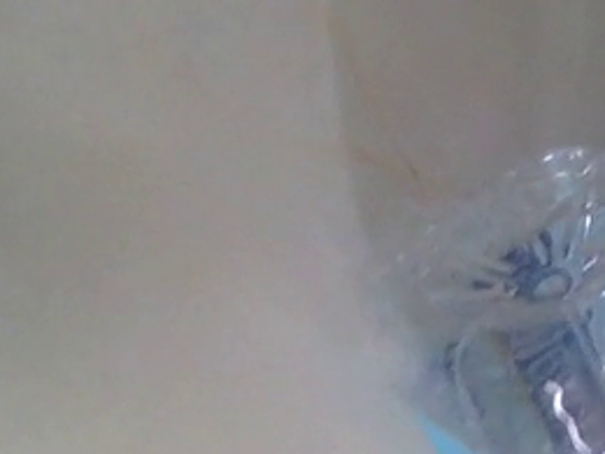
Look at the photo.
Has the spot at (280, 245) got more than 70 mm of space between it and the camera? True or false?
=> True
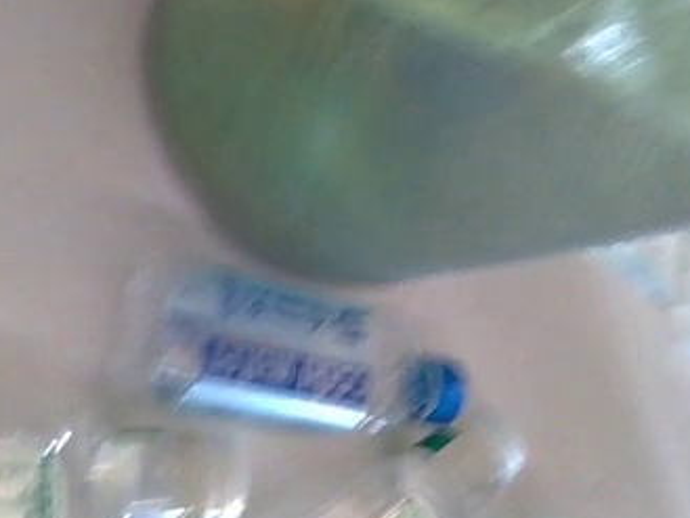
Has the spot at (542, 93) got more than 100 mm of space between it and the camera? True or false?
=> True
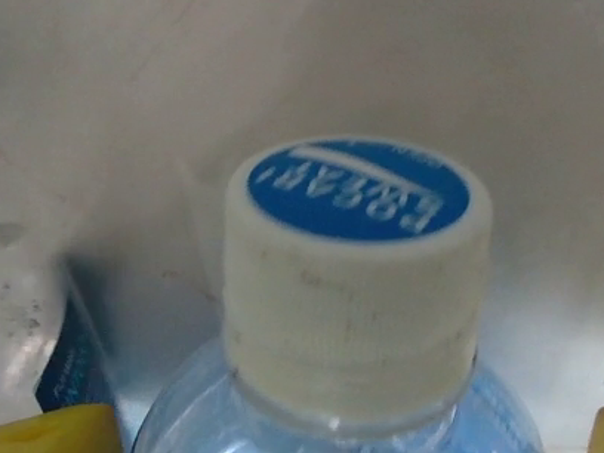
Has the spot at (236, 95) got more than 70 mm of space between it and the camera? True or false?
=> True
